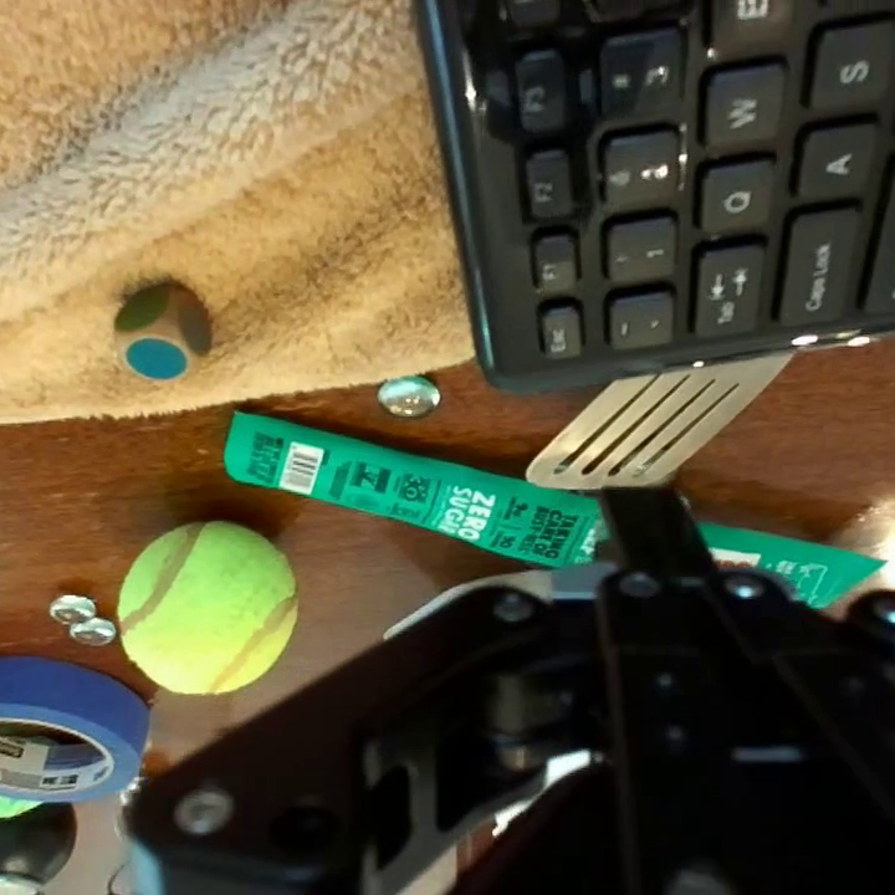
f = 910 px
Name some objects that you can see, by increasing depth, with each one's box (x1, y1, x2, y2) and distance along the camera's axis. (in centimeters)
- wooden cube: [114, 282, 211, 380], 23.9 cm
- metal slotted spatula: [526, 354, 792, 490], 27.8 cm
- yellow tennis ball: [118, 522, 297, 694], 31.1 cm
- green snack wrapper: [224, 413, 883, 608], 32.0 cm

